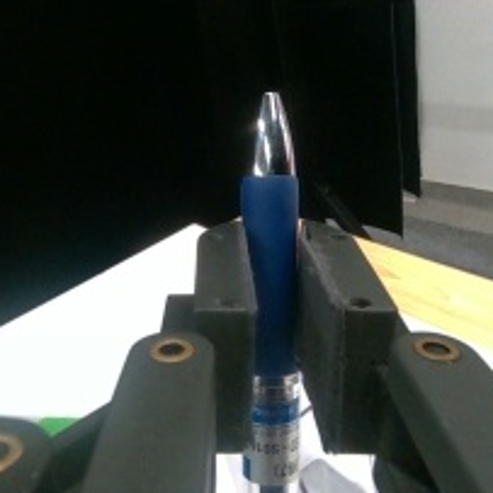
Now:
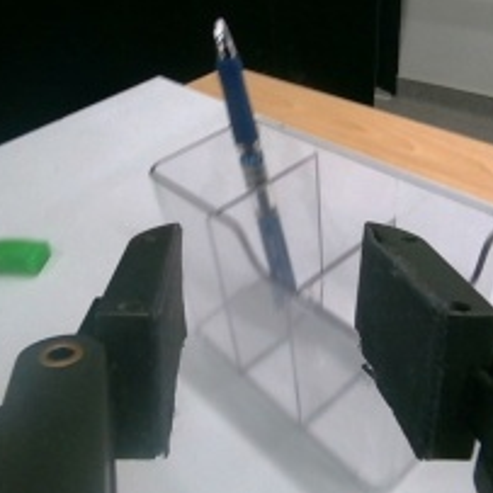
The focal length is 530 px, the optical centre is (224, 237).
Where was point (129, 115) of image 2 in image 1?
[168, 268]
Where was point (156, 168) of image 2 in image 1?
hidden
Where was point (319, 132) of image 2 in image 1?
hidden
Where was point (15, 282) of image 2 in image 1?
hidden
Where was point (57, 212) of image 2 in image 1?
[103, 380]
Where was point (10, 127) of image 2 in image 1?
[50, 253]
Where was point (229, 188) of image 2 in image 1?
hidden
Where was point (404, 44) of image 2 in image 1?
[424, 149]
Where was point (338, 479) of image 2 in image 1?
out of view
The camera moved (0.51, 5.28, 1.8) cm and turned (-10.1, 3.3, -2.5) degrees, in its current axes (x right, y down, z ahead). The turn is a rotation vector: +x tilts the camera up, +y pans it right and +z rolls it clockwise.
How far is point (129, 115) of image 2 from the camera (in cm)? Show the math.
Same point in image 1: (168, 268)
Lens distortion: small
Corrected for the turn = (168, 268) rotated by (10.1, -3.3, 2.5) degrees = (137, 171)
Shift in y = 171 − 115 = 56 px
Pixels from centre = 171 − 237 = -66 px
Depth = (focal length × move down − pixels from centre × move ahead) / shift = (530 × 5.28 − (-66) × 1.8) / 56 = (2798.4 − (-118.8)) / 56 = 2917.2 / 56 = 52.1 cm
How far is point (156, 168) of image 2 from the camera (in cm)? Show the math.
Same point in image 1: hidden, so can't triangulate
Depth by eye ≈ 22.4 cm
